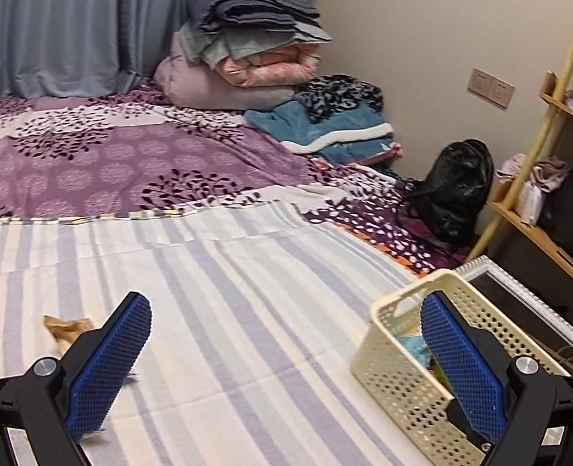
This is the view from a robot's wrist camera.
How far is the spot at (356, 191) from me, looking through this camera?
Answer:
106.3 cm
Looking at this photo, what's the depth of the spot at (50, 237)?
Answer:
53.8 cm
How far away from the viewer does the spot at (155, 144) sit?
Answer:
97.4 cm
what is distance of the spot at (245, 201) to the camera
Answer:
85.7 cm
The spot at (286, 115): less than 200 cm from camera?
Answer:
yes
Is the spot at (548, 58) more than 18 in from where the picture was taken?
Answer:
yes
